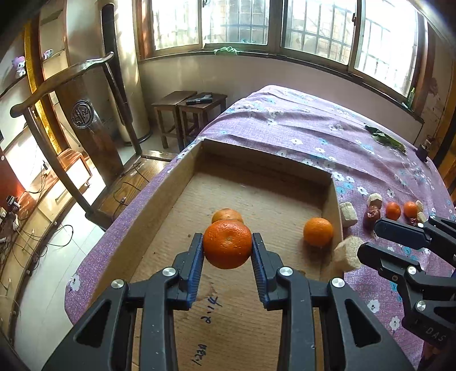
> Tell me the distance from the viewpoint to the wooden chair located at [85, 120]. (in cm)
42.5 centimetres
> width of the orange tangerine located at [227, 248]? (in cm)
3.1 centimetres
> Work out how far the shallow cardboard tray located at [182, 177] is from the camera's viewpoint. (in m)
0.227 metres
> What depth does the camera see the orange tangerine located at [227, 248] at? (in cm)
10.2 centimetres
